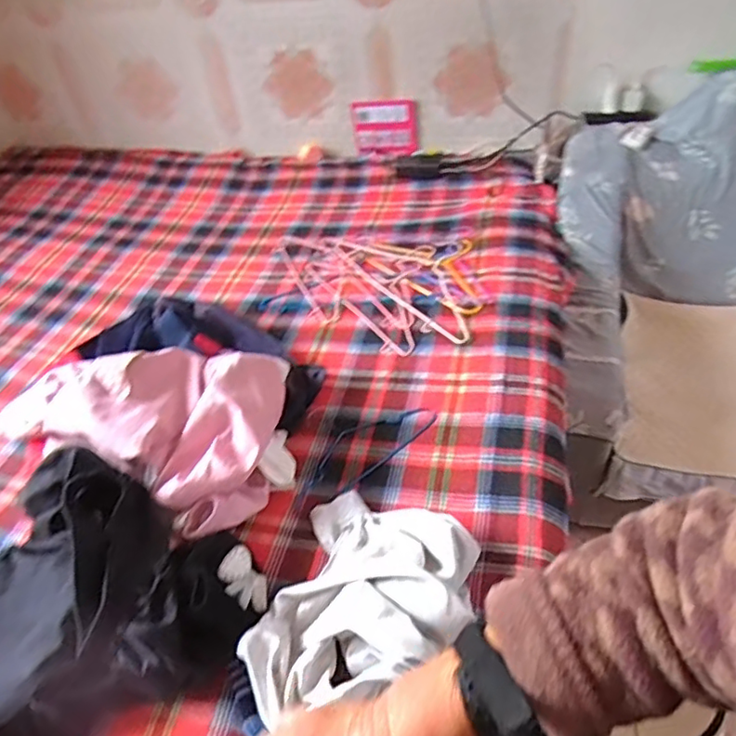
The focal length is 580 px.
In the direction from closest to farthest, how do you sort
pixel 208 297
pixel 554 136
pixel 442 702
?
pixel 442 702 → pixel 208 297 → pixel 554 136

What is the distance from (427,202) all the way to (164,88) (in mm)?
851

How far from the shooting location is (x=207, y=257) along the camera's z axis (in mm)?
1409

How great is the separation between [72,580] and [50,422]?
260mm

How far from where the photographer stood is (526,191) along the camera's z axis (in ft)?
4.67

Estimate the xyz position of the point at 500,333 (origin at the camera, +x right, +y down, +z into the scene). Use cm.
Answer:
(24.9, -6.6, 108.6)

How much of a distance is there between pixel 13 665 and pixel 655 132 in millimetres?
1556

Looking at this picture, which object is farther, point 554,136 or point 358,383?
point 554,136

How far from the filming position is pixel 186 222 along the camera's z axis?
5.094 feet

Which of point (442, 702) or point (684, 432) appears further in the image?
point (684, 432)

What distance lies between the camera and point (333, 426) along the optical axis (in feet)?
3.25

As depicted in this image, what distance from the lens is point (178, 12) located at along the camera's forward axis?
1.50 meters

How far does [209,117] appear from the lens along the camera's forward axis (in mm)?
1694

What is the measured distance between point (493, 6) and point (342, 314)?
81.1 cm

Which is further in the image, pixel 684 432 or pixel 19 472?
pixel 684 432

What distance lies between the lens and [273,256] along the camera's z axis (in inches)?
54.75

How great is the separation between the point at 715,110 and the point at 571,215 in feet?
1.27

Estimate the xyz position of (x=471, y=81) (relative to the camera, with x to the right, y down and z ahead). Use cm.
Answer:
(26.0, -72.0, 144.9)

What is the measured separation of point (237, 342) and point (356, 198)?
627mm

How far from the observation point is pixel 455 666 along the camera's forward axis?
353mm

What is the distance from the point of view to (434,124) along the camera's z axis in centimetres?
156.6

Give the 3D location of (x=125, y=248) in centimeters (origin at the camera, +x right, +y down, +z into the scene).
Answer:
(-62.6, -30.9, 149.3)

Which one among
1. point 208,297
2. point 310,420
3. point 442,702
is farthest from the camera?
point 208,297
